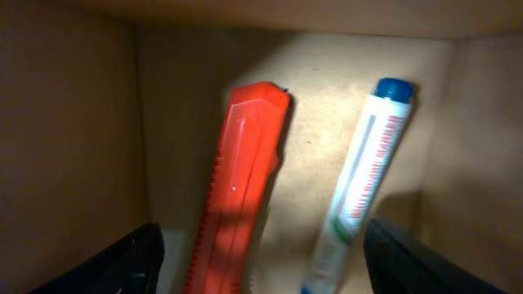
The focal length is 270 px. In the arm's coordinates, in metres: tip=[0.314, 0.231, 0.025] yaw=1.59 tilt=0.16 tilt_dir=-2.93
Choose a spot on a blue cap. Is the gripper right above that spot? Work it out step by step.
Blue cap: at (395, 89)
Spot straight below the gripper: (260, 210)
Offset right in the picture ≈ 0.051 m
Offset up in the picture ≈ 0.053 m
Picture right, in the arm's axes = (cos(yaw), sin(yaw)) = (cos(1.59), sin(1.59)) = (-0.019, 1.000)
Picture up, in the arm's axes = (-sin(yaw), cos(yaw)) = (-1.000, -0.019)
Move = offset right × picture right + offset up × picture up = 0.051 × (-0.019, 1.000) + 0.053 × (-1.000, -0.019) = (-0.054, 0.050) m
Goal = tip + move = (0.314, 0.231) + (-0.054, 0.050) = (0.260, 0.281) m
Distance to move = √((-0.054)² + 0.050²) = 0.074 m
Lined up (within 0.02 m)? 0.074 ≥ 0.02, so no
